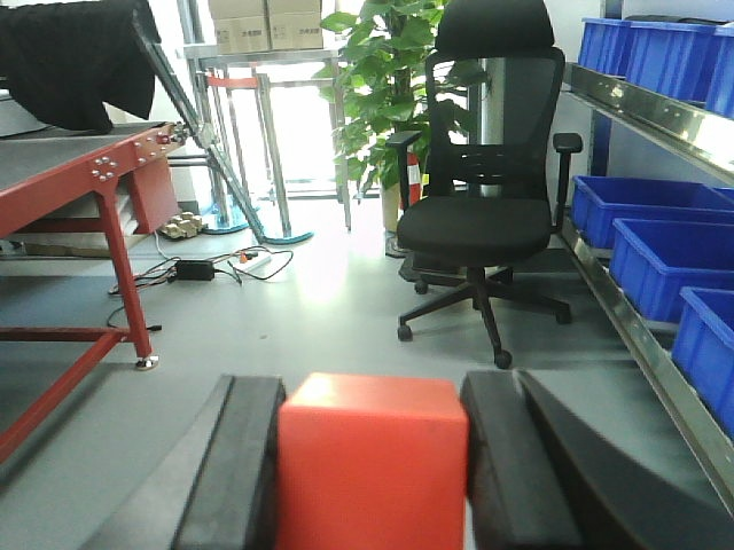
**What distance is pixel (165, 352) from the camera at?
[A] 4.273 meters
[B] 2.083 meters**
[B] 2.083 meters

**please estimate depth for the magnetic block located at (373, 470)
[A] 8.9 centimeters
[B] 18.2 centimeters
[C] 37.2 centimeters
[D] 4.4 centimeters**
[A] 8.9 centimeters

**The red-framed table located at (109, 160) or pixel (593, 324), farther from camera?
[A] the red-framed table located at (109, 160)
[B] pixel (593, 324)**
[B] pixel (593, 324)

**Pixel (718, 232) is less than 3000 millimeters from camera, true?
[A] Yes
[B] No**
[A] Yes

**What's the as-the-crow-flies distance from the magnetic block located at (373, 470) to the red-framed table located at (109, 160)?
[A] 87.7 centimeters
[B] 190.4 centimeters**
[B] 190.4 centimeters

